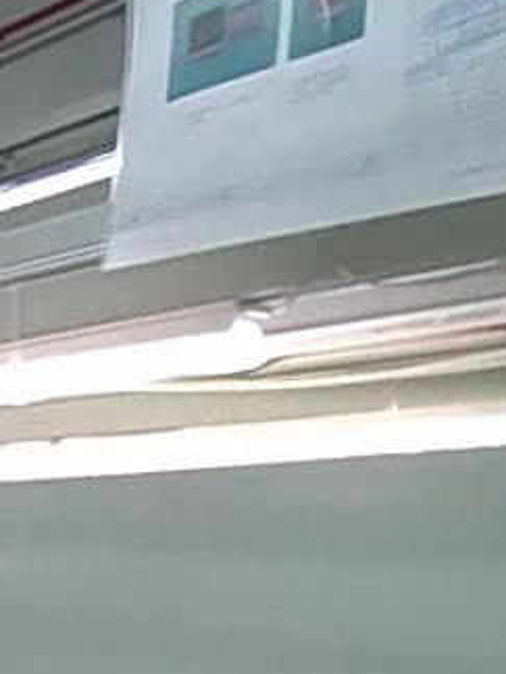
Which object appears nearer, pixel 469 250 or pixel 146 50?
pixel 469 250

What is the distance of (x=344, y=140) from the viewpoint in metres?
0.576

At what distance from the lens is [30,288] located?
2.691ft

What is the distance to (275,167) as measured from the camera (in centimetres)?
60.2

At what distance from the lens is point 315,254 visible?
623 millimetres

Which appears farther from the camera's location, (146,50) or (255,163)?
(146,50)

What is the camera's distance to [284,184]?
1.949 feet

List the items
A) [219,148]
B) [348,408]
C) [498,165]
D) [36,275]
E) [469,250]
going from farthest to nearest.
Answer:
[348,408]
[36,275]
[219,148]
[469,250]
[498,165]

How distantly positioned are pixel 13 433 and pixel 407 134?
36.60 inches

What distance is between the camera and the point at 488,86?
0.525m

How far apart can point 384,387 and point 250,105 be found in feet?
1.597

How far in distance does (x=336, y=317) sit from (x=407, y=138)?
0.371m

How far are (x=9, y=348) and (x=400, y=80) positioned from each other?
14.47 inches

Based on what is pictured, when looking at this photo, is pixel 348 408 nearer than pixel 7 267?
No

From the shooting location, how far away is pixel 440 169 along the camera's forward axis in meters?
0.531

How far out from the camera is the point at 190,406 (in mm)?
1188

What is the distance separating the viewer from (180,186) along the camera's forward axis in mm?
647

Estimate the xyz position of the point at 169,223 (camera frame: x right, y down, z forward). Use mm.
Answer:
(-45, -61, 646)

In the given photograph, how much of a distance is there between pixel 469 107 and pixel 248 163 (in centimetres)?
13.2

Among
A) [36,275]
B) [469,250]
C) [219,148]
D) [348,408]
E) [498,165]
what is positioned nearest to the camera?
[498,165]

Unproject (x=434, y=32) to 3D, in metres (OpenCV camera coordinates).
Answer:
(0.082, -0.139, 0.552)

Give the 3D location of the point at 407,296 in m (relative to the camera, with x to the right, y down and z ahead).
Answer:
(0.109, -0.029, 0.868)

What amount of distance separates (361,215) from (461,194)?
53 mm
